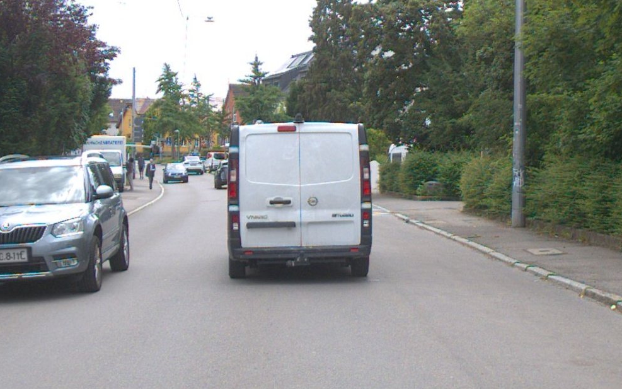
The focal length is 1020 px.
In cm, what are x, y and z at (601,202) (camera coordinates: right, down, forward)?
(523, 14, 1827)

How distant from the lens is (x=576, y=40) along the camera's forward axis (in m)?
20.4

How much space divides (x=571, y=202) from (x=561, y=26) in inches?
137

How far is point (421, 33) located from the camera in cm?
4300

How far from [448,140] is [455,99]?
8.16ft

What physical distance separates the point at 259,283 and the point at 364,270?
135cm

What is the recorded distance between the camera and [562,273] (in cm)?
1371

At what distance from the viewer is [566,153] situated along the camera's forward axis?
21562mm

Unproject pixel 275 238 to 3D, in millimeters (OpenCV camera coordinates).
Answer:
(-426, 504, 12340)

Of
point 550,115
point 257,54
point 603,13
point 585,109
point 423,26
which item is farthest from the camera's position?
point 257,54

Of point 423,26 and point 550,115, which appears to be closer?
point 550,115

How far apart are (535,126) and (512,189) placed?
2146 millimetres

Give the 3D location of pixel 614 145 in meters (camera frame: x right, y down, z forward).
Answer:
(5.65, -0.88, 18.84)

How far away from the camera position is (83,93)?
28637 millimetres

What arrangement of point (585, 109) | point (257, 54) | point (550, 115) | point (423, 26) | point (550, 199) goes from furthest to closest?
point (257, 54)
point (423, 26)
point (550, 115)
point (550, 199)
point (585, 109)

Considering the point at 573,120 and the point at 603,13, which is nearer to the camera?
the point at 603,13

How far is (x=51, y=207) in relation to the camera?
12671 millimetres

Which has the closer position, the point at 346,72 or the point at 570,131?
the point at 570,131

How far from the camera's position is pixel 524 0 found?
75.1 feet

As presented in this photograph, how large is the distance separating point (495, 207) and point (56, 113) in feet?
38.0

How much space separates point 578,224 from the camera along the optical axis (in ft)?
65.3

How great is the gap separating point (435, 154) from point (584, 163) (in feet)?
64.6

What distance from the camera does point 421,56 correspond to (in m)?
41.7
